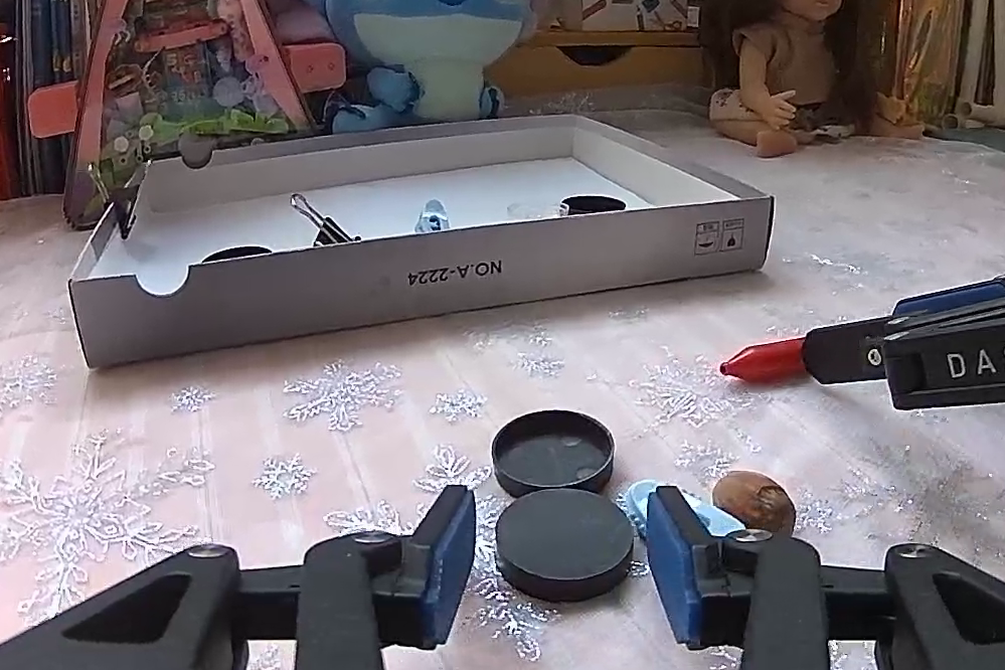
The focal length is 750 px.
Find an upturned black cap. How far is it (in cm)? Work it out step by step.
Pixel: (554, 452)
Opposite edges: (492, 456), (614, 448)
Apparent size = sqrt((614 - 492)**2 + (456 - 448)**2) = 122 px
Physical size ~ 3.4 cm
Depth = focal length * physical size / apparent size = 750 * 3.4 / 122 = 20.9 cm
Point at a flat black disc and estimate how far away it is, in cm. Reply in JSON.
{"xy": [565, 544], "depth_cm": 16.9}
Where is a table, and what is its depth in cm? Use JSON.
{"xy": [67, 493], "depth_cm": 17.9}
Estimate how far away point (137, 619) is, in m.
0.077
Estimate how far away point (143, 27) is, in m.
0.402
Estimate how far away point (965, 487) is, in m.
0.199
